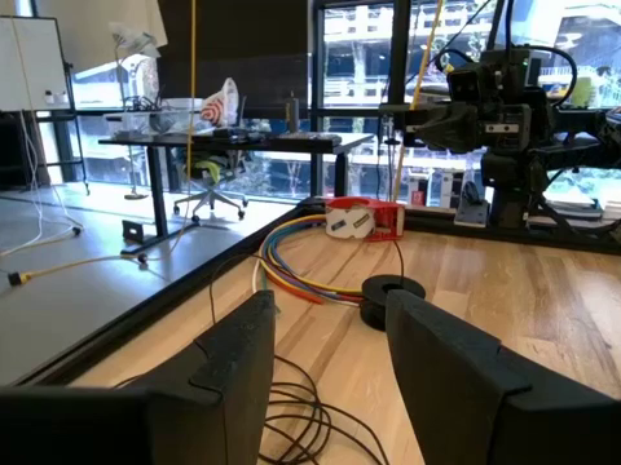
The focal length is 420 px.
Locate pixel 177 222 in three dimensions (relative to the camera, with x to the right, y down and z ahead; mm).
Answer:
(-1095, -80, 3388)

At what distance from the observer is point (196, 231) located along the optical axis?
3278 millimetres

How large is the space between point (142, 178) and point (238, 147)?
239.7cm

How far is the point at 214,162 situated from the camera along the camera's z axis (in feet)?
11.57

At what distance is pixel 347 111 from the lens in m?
3.44

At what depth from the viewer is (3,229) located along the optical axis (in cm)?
319.7

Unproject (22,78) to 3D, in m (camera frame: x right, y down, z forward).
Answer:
(-2.621, -1.410, 3.629)

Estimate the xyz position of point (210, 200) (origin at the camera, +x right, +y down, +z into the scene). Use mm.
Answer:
(-870, -273, 3577)

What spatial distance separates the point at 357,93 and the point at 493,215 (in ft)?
9.40

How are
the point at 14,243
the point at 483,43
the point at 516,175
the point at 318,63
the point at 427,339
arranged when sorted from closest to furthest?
the point at 427,339, the point at 516,175, the point at 483,43, the point at 14,243, the point at 318,63

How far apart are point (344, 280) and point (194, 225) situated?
3.01 meters

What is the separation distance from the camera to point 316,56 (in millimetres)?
3368

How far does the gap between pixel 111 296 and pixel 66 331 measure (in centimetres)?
37.5

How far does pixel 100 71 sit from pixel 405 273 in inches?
169.01

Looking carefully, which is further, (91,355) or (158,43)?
(158,43)

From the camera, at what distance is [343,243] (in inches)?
27.52

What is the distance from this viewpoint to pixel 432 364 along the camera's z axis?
0.249ft

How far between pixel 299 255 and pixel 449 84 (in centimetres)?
32.7

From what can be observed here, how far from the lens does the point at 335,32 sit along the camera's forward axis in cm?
329.5

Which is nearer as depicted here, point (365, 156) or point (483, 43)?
point (483, 43)

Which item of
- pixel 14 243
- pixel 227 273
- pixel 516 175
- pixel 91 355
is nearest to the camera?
pixel 91 355

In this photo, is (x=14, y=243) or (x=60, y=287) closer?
(x=60, y=287)

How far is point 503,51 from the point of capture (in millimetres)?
603
